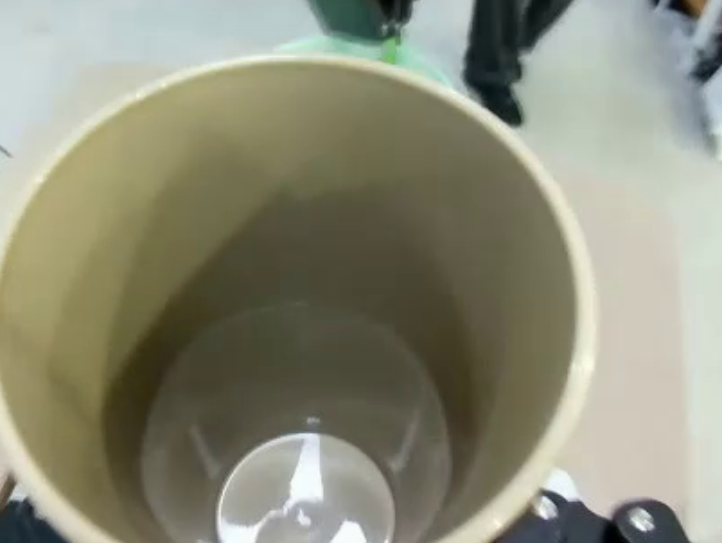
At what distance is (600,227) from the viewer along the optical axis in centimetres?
56.0

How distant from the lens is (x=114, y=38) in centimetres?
199.9

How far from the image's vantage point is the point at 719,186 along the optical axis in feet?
6.46

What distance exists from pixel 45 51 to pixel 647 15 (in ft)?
8.28

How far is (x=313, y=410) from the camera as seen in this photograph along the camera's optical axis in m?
0.18

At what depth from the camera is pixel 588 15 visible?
2.52m

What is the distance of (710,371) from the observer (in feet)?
5.04

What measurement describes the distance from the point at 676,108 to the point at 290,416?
7.968 ft

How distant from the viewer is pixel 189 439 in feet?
0.53

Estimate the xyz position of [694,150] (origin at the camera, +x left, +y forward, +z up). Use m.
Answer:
(-1.180, 2.066, 0.401)

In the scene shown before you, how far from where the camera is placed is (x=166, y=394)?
155 millimetres

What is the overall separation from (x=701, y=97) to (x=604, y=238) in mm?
2162

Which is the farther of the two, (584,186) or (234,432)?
(584,186)

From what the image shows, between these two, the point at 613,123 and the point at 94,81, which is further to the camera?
the point at 613,123

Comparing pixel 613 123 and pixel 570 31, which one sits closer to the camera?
pixel 613 123

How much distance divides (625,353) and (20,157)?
53.0cm

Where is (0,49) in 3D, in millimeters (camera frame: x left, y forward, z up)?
(1229, 1907, 756)
